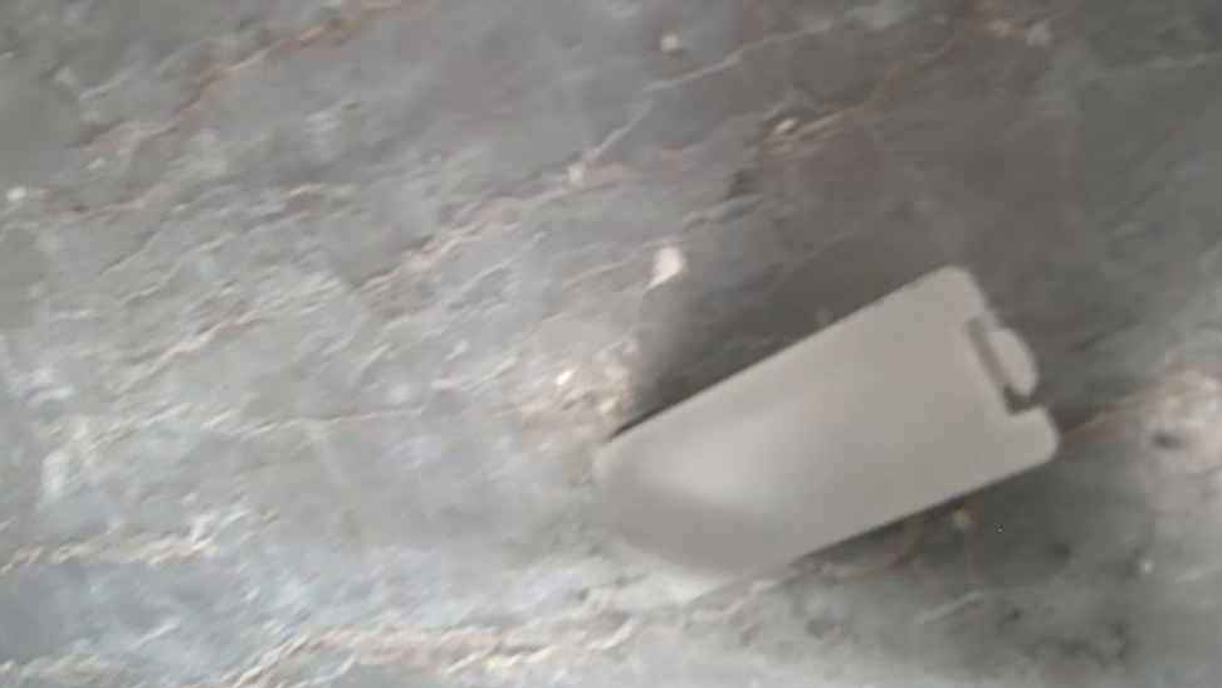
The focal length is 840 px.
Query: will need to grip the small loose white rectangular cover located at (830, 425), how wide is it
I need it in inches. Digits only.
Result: 1.0
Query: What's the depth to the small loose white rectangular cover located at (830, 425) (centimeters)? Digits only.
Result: 10.8
